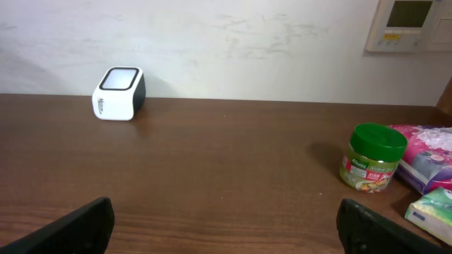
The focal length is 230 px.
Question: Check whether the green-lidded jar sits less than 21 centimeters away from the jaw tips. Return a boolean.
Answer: False

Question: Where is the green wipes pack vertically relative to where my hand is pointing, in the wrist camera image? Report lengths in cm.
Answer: down by 13

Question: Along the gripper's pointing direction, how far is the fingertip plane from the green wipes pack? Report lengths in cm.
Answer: 13

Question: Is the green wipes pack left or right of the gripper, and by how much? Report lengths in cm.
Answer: right by 24

